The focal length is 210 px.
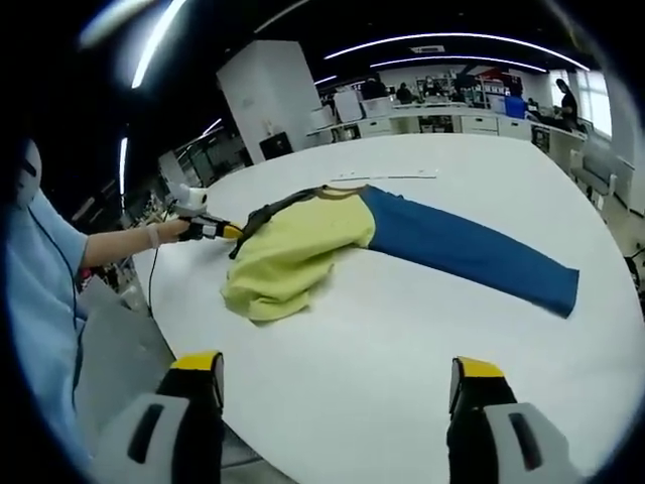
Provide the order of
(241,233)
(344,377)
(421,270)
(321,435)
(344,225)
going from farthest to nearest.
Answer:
(241,233) → (344,225) → (421,270) → (344,377) → (321,435)

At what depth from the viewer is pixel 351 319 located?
224mm

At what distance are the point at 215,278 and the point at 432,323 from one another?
38.0 centimetres

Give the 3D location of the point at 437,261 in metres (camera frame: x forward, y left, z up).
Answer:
(0.244, -0.131, -0.004)

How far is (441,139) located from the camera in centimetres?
70.1

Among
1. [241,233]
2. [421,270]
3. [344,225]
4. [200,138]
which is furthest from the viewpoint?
[200,138]

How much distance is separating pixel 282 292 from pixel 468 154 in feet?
2.157

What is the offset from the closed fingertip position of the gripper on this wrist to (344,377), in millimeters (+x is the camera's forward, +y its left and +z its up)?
(47, 1, -55)

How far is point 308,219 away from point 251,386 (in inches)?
12.16

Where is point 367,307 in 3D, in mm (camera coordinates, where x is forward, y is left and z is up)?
(230, -38, -54)

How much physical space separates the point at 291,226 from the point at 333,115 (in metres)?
2.528

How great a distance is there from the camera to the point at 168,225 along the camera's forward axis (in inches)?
14.91

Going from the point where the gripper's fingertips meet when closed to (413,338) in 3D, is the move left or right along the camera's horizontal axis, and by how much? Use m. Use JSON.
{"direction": "right", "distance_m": 0.066}

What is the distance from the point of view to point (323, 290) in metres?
0.268

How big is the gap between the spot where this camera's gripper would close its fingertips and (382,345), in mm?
77

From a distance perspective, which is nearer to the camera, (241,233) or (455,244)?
(455,244)

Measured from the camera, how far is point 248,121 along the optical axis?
2445 millimetres

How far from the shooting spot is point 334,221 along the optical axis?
1.281ft

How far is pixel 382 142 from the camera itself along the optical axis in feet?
2.742

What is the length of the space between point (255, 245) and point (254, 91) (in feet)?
9.882

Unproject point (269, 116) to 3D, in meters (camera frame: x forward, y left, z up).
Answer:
(2.291, 0.849, 1.897)

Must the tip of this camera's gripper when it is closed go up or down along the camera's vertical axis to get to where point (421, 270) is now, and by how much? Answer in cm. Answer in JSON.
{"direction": "up", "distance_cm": 4.0}

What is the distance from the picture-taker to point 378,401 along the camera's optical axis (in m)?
0.148

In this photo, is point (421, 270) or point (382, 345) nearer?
point (382, 345)

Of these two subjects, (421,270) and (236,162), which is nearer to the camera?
(421,270)

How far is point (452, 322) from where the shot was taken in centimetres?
18.1

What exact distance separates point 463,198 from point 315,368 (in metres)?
0.374
